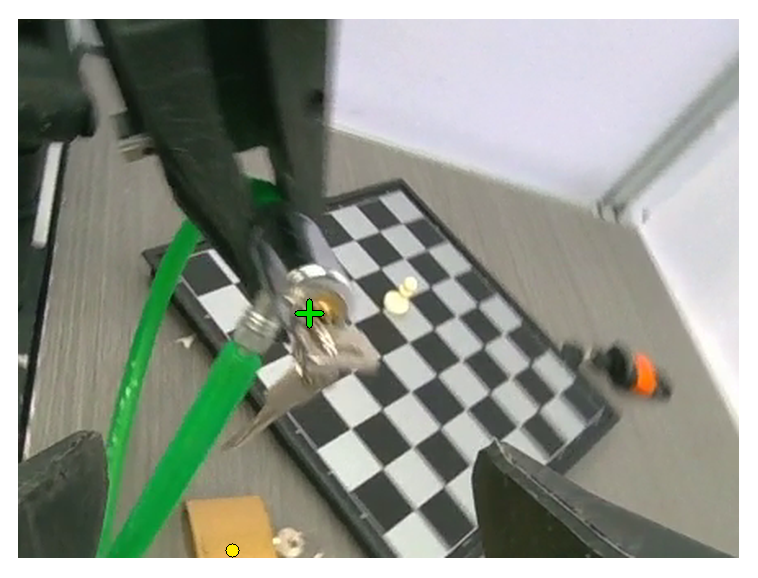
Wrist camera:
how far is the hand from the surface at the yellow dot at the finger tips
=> 0.283 m
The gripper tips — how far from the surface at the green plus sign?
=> 0.043 m
